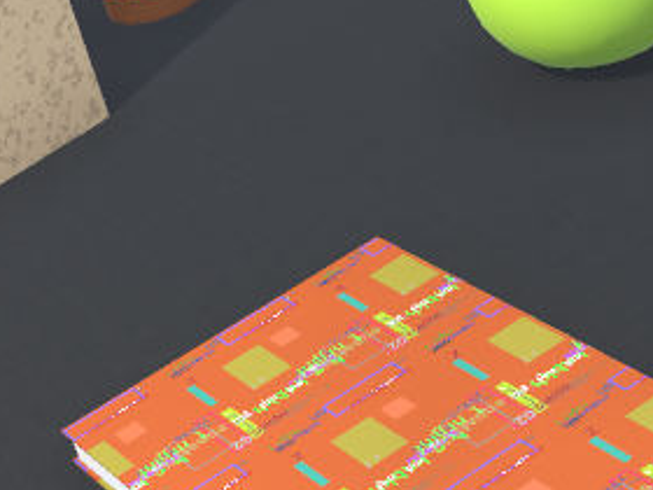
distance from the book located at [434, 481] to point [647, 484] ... 5.5 cm
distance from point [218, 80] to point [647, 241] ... 22.4 cm
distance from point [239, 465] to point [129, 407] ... 5.1 cm
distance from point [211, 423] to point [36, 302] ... 12.7 cm
